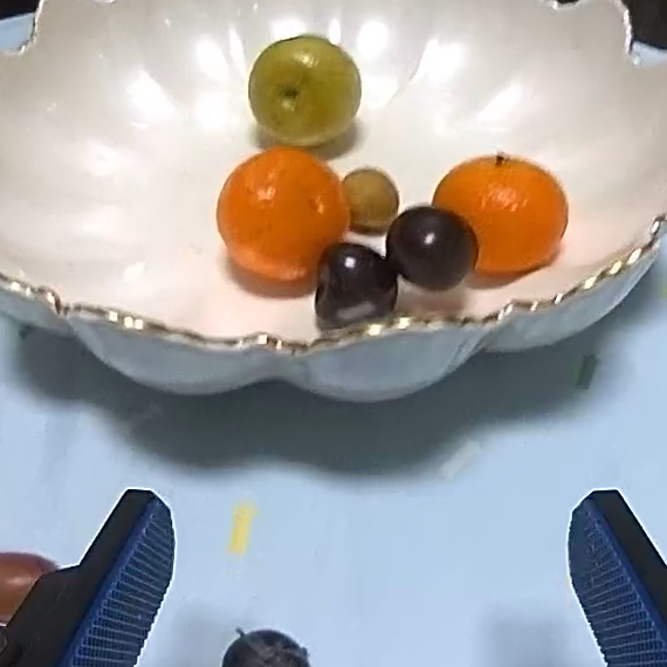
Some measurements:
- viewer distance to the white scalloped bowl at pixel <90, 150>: 29.3 centimeters.
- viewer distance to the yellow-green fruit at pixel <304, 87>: 27.8 centimeters.
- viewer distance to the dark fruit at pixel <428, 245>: 21.5 centimeters.
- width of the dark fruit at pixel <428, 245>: 2.8 centimeters.
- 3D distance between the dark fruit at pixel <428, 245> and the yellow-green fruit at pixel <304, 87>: 10.3 centimeters.
